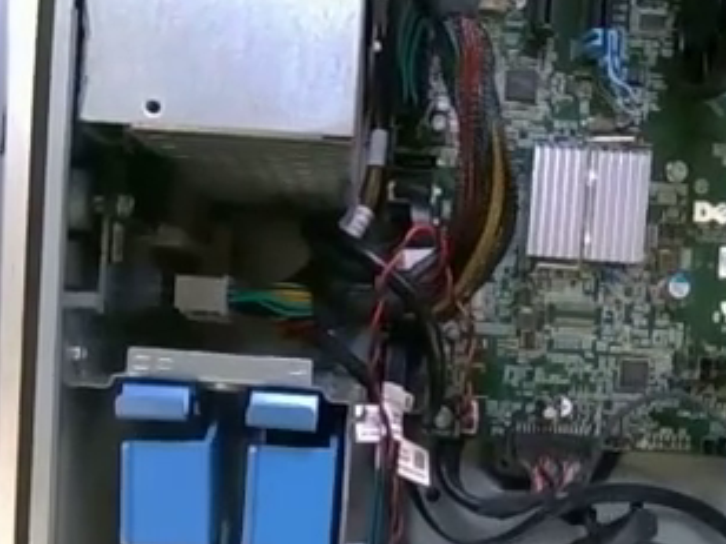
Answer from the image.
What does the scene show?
The inside of an open computer case. A green circuit board with a silver heatsink is on the right, and a metal box sits at the top left above two blue holders. Bundles of coloured and black cables run down the middle.
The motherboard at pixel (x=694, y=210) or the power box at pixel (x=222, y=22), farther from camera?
motherboard
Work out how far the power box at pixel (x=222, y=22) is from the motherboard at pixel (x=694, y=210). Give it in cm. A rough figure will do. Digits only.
22
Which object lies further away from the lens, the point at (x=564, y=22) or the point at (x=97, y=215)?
point at (x=564, y=22)
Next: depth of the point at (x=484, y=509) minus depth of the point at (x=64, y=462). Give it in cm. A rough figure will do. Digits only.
13
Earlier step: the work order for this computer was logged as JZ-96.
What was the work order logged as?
It was JZ-96.
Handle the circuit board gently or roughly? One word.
Gently
